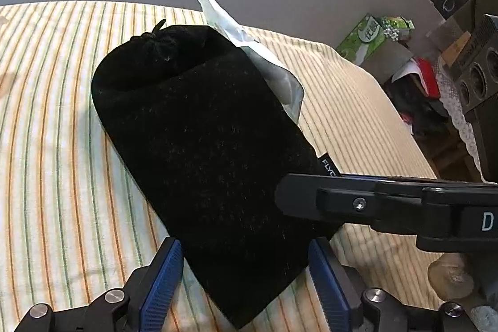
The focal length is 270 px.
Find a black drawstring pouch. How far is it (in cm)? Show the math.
Pixel: (203, 151)
Edge pixels: (150, 205), (289, 117)
Size in pixels = √((289 − 150)² + (205 − 117)²) = 165 px
Real size ≈ 8.7 cm
Distance = focal length × real size / size in pixels = 270 × 8.7 / 165 = 14.2 cm
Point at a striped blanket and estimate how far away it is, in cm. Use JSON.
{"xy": [30, 165], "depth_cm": 10.9}
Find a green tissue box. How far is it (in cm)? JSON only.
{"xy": [364, 40], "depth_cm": 70.2}
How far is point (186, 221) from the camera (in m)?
0.124
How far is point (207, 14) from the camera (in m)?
0.161
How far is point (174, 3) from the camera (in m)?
0.521
